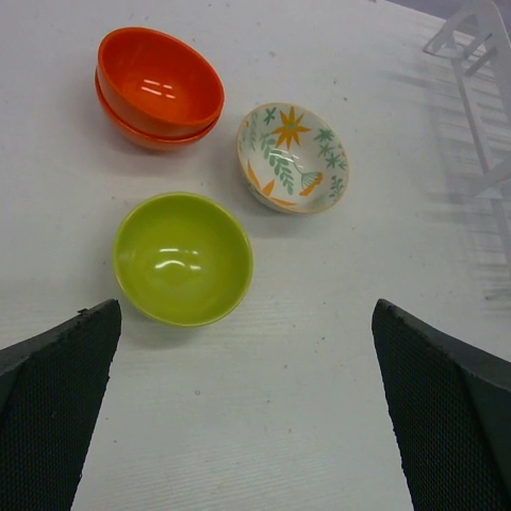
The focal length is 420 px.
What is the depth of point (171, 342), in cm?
35.8
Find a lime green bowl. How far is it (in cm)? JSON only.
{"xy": [183, 256], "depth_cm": 36.0}
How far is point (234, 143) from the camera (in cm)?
44.7
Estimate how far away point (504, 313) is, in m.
0.521
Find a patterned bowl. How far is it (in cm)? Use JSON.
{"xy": [292, 154], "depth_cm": 45.5}
